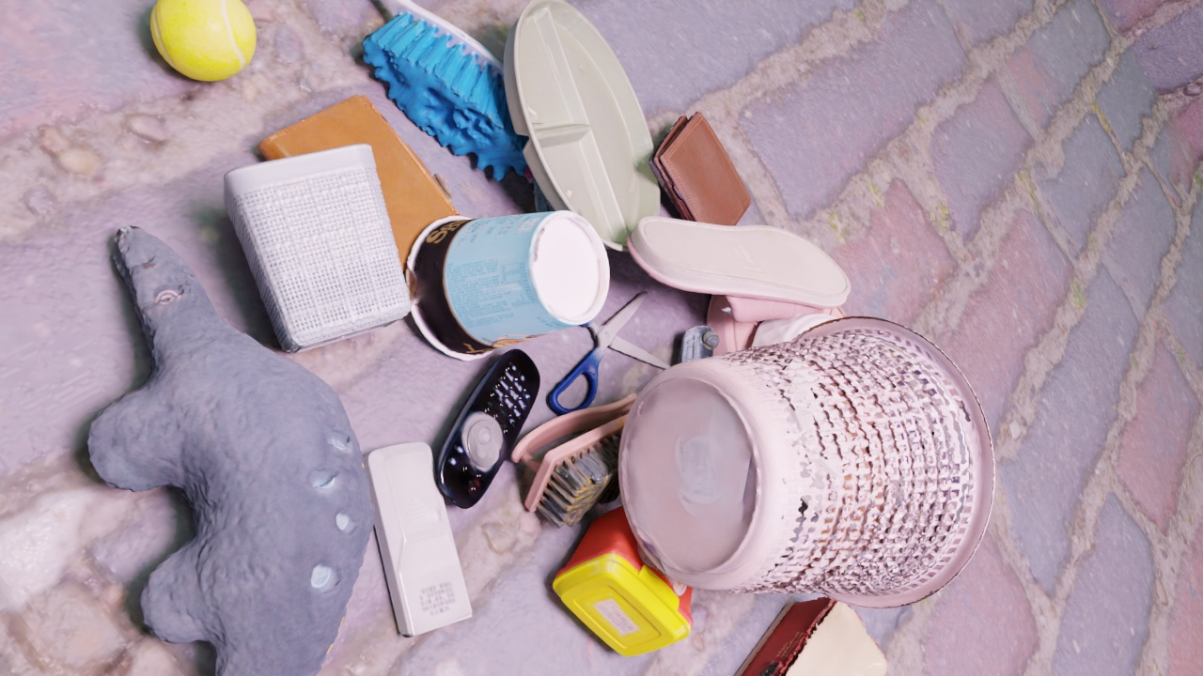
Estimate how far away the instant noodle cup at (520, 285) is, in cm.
62.3
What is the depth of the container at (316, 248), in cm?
55.8
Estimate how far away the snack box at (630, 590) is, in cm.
64.3
